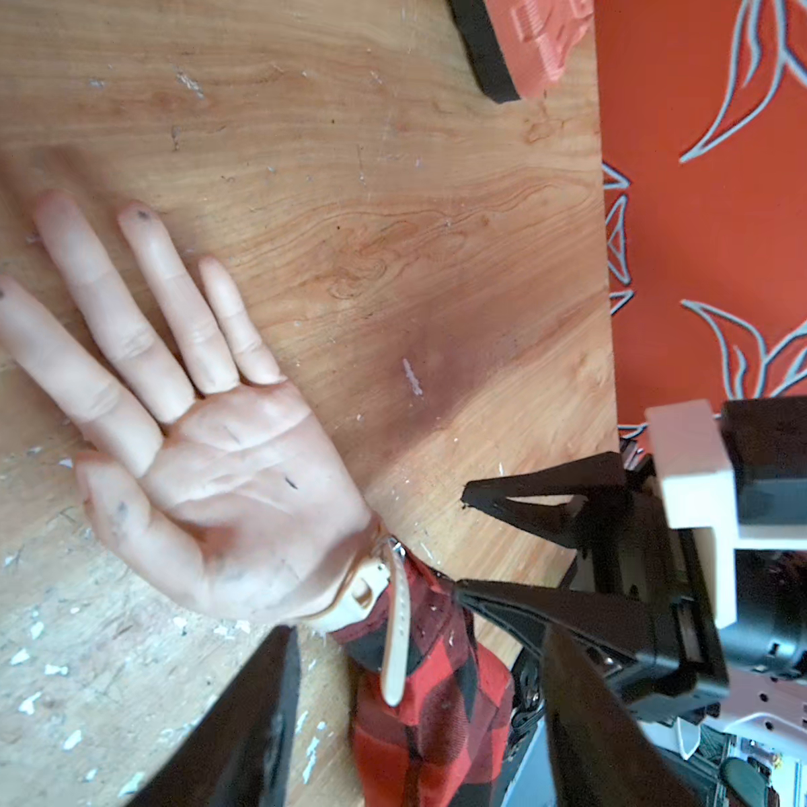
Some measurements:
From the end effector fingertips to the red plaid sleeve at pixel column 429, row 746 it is 19 centimetres.
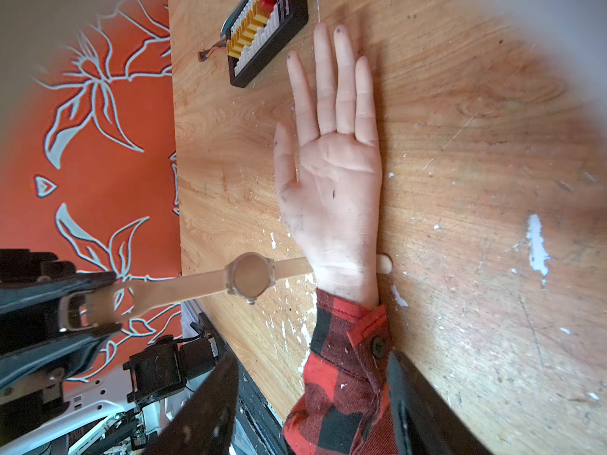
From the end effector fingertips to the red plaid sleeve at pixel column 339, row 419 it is 12 centimetres.
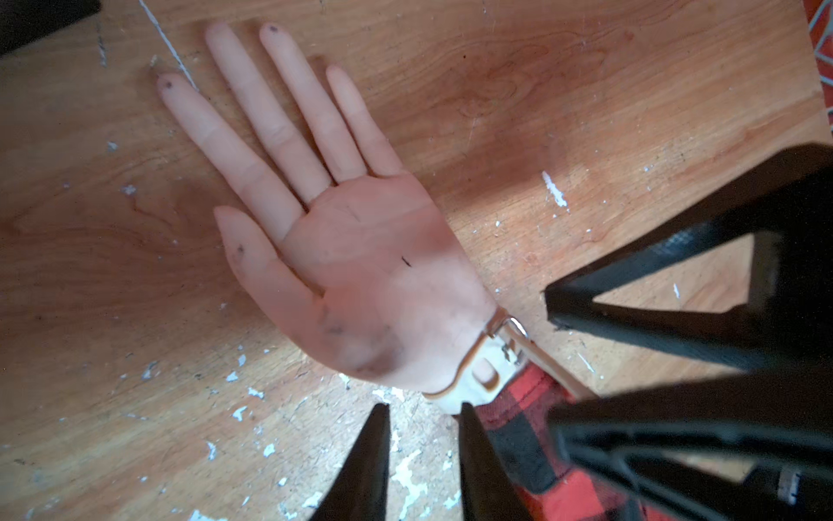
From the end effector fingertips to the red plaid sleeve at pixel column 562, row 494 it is 8 centimetres.
